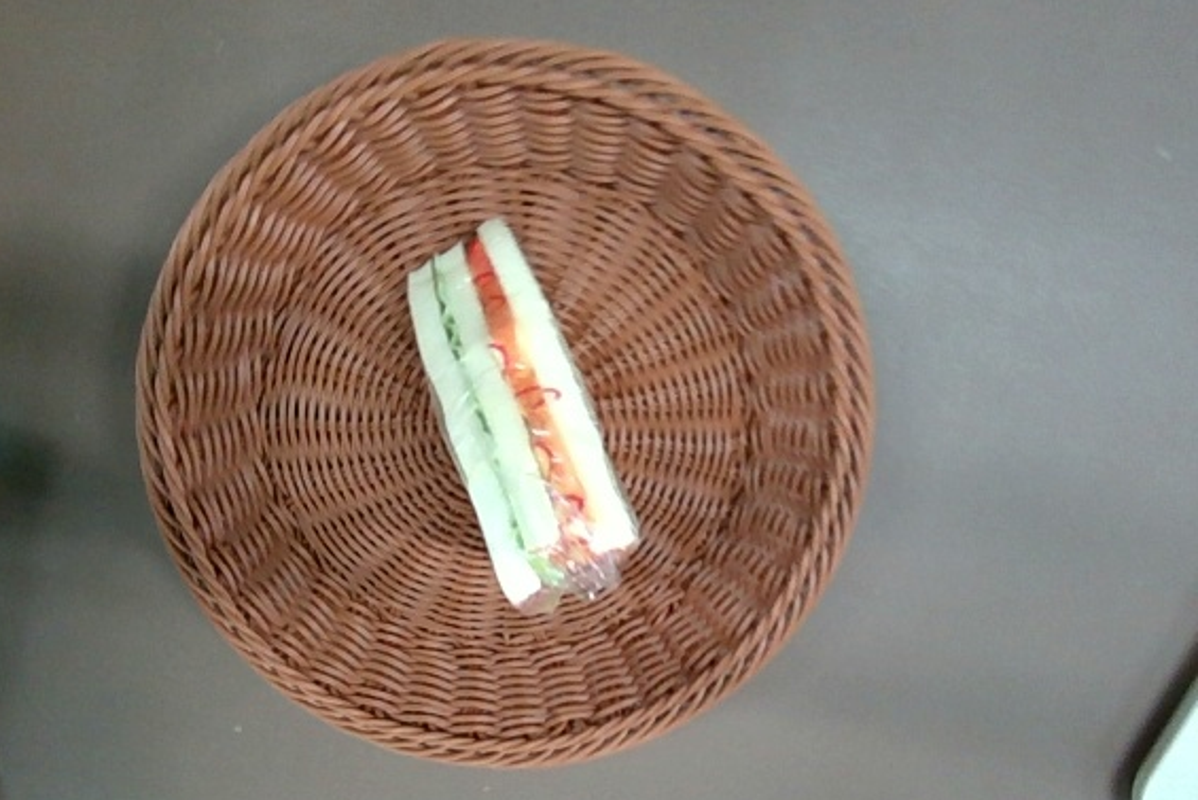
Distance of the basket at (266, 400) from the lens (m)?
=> Roughly 0.364 m from the viewpoint.
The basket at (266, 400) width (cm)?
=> 28.9 cm wide.
